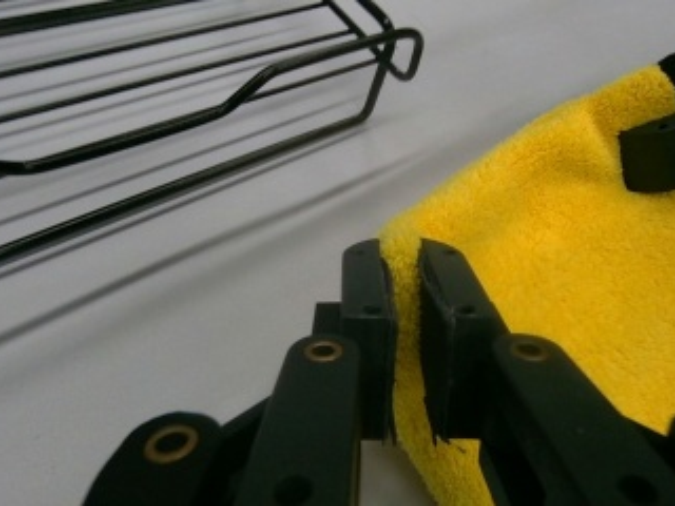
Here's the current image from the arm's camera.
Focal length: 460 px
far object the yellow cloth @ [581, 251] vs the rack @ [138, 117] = rack
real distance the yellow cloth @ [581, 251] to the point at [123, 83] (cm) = 18
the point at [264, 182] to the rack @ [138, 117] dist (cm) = 6
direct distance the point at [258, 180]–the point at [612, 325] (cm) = 13
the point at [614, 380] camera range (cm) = 13
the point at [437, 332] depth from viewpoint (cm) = 8
